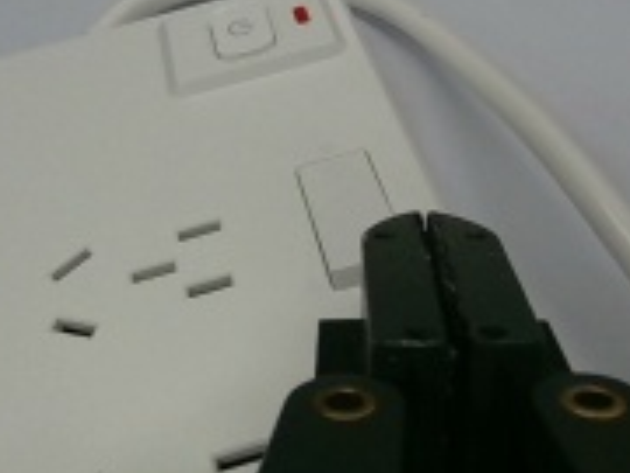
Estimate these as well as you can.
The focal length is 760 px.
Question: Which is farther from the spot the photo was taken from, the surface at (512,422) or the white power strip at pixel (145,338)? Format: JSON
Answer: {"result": "white power strip at pixel (145,338)"}

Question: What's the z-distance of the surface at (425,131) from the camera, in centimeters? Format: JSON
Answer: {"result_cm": 17.7}

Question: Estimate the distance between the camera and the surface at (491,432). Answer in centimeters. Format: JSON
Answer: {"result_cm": 7.8}

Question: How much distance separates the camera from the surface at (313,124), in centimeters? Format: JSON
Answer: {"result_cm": 14.8}

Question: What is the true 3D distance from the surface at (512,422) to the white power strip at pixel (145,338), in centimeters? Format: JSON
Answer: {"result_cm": 6.6}

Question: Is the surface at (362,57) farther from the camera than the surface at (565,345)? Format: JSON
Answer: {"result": true}

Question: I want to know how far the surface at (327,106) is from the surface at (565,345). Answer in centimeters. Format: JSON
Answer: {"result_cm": 6.4}

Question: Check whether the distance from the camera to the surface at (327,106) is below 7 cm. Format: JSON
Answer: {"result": false}

